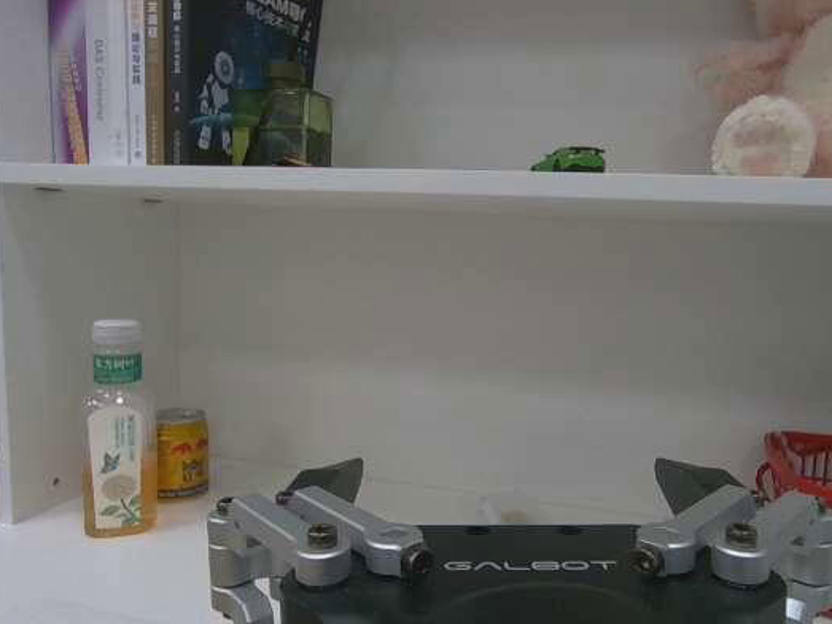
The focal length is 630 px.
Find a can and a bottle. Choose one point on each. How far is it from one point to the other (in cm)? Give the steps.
Can: at (182, 449), depth ≈ 66.5 cm
Bottle: at (120, 430), depth ≈ 57.9 cm
Gap across the image ≈ 3.9 cm
Depth gap = 66.5 − 57.9 = 8.6 cm
Total distance = √(gap across the image² + depth gap²) = √(3.9² + 8.6²) = 9.4 cm
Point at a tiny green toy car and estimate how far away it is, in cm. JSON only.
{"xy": [568, 161], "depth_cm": 46.8}
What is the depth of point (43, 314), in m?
0.623
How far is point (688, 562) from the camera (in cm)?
13.1
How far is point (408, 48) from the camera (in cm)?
70.6
